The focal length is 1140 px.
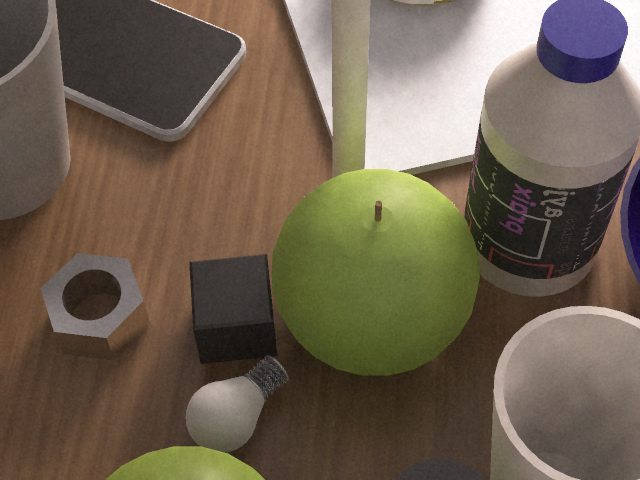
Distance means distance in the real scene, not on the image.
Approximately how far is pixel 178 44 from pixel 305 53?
6.4 centimetres

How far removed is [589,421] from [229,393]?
13.8 cm

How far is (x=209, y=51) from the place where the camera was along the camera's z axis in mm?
565

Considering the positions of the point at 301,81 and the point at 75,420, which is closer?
the point at 75,420

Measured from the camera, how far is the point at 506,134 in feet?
1.387

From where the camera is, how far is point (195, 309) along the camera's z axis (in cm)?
45.8

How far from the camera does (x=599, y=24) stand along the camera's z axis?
1.308 ft

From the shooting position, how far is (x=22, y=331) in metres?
0.490

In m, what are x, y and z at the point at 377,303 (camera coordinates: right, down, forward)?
(0.021, 0.023, 0.420)

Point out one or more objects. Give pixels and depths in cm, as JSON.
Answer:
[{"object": "nut", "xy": [87, 284], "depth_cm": 49.1}, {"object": "bulb", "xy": [232, 406], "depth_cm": 44.1}]

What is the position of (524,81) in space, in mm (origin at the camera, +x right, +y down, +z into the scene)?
(75, -58, 416)

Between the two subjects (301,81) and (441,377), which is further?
(301,81)

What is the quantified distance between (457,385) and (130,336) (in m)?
0.139

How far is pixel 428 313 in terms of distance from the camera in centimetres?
42.5

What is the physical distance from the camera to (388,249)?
421 millimetres

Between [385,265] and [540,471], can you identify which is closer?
[540,471]

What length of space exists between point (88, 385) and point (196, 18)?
0.670ft

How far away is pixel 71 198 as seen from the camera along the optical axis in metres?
0.528
